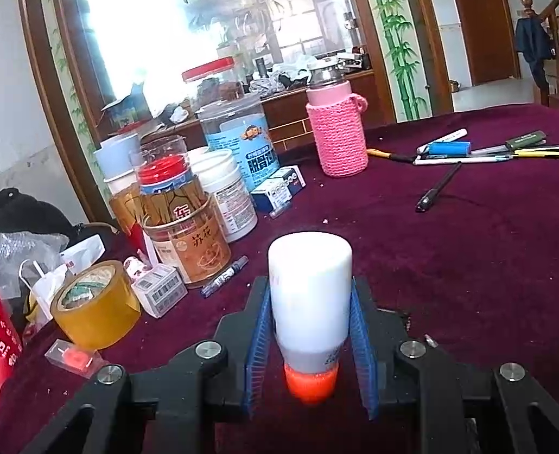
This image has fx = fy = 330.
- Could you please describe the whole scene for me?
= A dark gripper is holding a white container with an orange-red end above a dark maroon tabletop. Jars, small boxes, a roll of yellow tape and a pink bottle are gathered on the left and towards the back, while several pens or markers lie on the right. A wood-framed mirror stands behind them.
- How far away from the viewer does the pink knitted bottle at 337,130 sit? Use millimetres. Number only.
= 477
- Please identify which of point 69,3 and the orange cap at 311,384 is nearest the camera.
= orange cap at 311,384
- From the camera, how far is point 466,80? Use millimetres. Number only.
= 3954
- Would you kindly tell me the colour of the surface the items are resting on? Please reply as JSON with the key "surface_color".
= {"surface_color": "dark maroon"}
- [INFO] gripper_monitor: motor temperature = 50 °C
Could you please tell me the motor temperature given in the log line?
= The motor temperature in the log line is 50 °C.
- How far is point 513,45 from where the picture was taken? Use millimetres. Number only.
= 3515
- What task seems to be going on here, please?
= The gripper appears to be picking up or moving a white container with an orange-red end.
